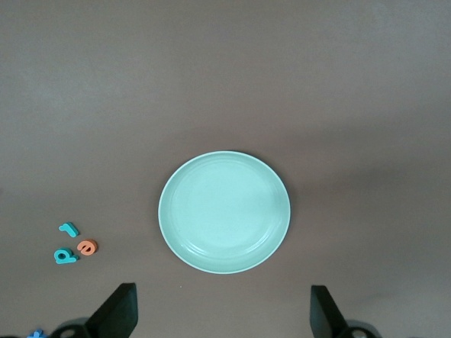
the green plate at (224, 207) L/R of the gripper - Left.
gripper approach distance the green plate at (224, 207) - 30.4 cm.
